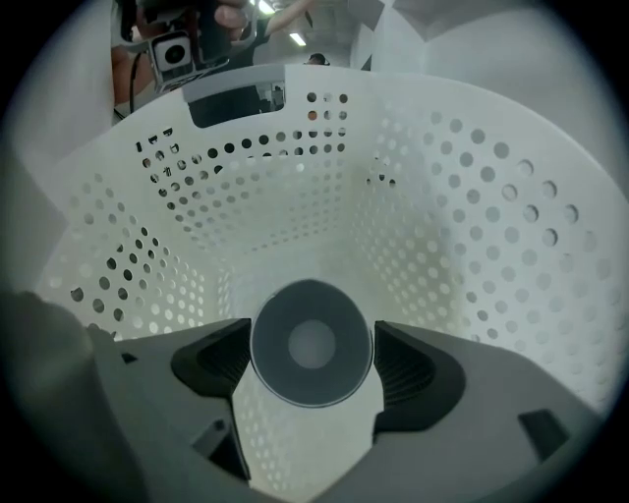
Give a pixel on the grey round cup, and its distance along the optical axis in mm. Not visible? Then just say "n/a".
(311,338), 94 mm

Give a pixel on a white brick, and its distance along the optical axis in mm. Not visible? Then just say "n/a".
n/a

